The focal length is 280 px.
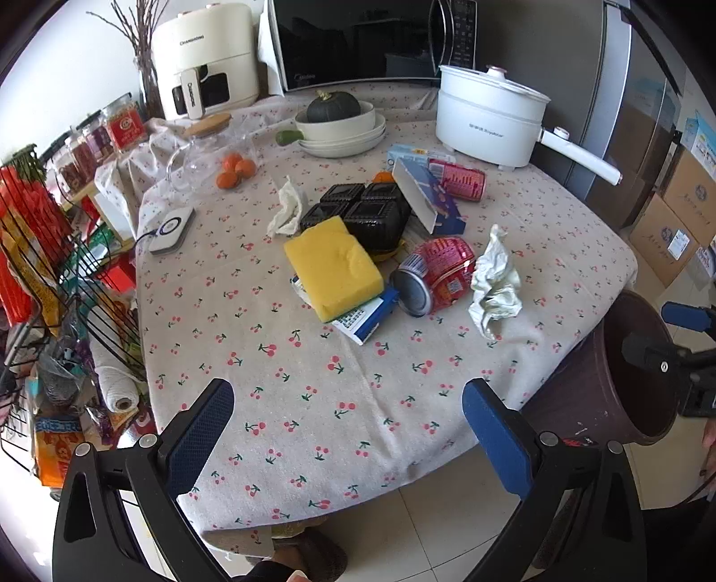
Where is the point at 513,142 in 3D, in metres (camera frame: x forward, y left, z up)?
(0.369, -0.296, 0.289)

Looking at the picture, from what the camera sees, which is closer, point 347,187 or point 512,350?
point 512,350

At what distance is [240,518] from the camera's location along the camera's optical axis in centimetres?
15.6

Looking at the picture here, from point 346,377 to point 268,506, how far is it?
0.422 ft

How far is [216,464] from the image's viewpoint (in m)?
0.180

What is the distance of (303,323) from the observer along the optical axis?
0.846ft

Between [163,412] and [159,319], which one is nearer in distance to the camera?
[163,412]

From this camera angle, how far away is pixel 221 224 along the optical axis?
35.3cm

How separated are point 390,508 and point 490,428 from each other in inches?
17.28

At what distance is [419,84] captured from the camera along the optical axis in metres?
0.488

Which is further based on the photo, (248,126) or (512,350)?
(248,126)

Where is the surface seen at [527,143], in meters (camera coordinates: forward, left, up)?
(0.373, -0.336, 0.299)

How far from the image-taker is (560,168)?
47.2cm

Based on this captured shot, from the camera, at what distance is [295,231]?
299 millimetres

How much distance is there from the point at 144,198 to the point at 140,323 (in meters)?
0.336

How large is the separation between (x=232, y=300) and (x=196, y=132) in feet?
0.952

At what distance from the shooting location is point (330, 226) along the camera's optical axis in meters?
0.243

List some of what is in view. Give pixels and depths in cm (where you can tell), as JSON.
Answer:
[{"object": "worktop", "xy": [313, 403], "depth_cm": 21.4}, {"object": "white tissue", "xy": [286, 207], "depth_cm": 31.8}, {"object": "dark green squash", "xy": [333, 107], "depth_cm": 38.8}, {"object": "yellow sponge", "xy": [333, 266], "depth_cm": 22.5}, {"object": "white electric pot", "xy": [487, 117], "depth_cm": 34.9}, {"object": "white air fryer", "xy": [206, 53]}]
